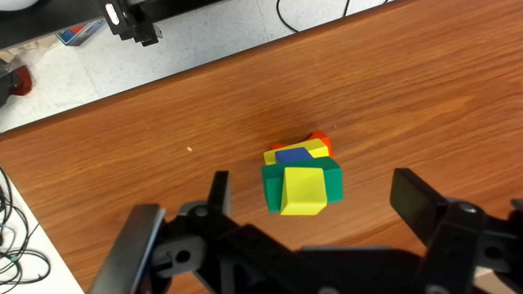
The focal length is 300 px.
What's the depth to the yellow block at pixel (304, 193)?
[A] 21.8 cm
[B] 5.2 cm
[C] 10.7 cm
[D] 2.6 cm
[A] 21.8 cm
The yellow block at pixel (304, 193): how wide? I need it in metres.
0.031 m
